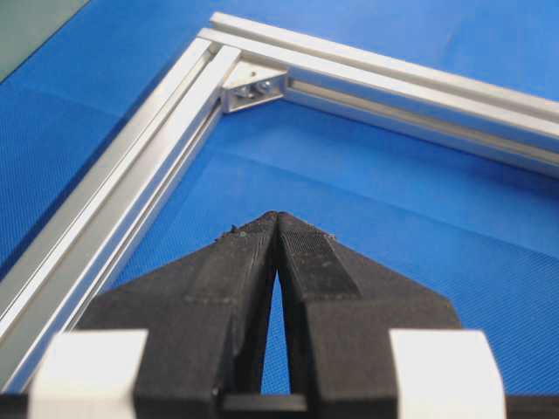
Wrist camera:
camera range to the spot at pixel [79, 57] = 33.7 cm.
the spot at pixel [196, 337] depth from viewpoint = 7.1 cm.
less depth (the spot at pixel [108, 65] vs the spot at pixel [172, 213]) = The spot at pixel [172, 213].
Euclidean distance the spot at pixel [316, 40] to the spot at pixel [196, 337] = 26.5 cm.
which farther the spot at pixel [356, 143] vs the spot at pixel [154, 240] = The spot at pixel [356, 143].
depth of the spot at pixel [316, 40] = 31.0 cm.
